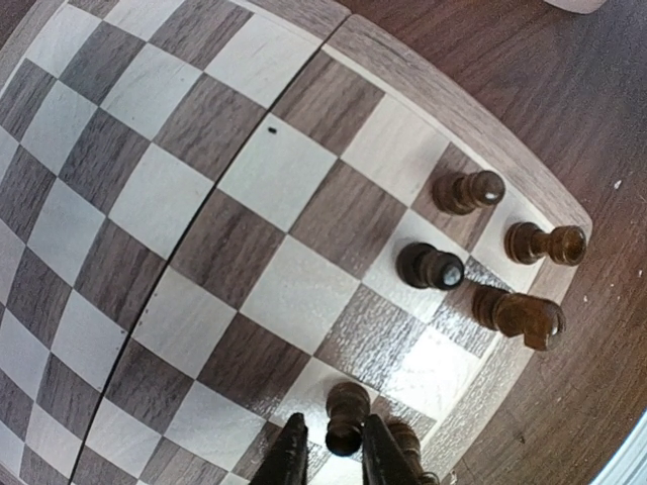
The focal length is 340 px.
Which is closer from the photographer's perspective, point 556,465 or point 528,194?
point 528,194

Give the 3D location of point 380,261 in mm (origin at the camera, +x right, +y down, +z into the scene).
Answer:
(16, 3, 115)

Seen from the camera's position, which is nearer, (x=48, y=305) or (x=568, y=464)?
(x=48, y=305)

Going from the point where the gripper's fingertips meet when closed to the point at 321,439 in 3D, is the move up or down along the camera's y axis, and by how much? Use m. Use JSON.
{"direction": "down", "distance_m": 0.018}

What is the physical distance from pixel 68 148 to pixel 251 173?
0.246 feet

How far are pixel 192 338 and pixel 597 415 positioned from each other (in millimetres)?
252

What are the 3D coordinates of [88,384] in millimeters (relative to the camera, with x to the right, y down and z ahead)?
(-95, 51, 102)

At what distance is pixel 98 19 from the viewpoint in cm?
9.6

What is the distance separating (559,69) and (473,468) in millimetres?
236

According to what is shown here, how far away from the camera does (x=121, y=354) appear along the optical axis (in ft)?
0.341

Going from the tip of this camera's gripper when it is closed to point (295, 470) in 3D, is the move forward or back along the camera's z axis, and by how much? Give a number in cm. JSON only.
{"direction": "back", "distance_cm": 2.3}

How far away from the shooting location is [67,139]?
9.7 centimetres

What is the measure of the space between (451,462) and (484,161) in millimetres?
128

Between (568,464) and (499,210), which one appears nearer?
(499,210)

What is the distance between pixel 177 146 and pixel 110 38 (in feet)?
0.199

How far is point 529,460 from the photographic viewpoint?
0.524 ft

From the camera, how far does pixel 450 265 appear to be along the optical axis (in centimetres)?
9.1

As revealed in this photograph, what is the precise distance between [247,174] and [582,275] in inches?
7.12

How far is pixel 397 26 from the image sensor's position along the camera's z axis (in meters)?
0.137

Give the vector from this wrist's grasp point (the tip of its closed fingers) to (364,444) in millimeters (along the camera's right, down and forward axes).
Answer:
(7, -1, -12)

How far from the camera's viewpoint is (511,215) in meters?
0.121

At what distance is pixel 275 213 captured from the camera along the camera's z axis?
10.9 centimetres

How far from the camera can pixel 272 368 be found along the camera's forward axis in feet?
0.367

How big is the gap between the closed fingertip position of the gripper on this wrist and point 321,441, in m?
0.030

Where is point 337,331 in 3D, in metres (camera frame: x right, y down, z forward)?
(0.001, 0.027, 0.114)
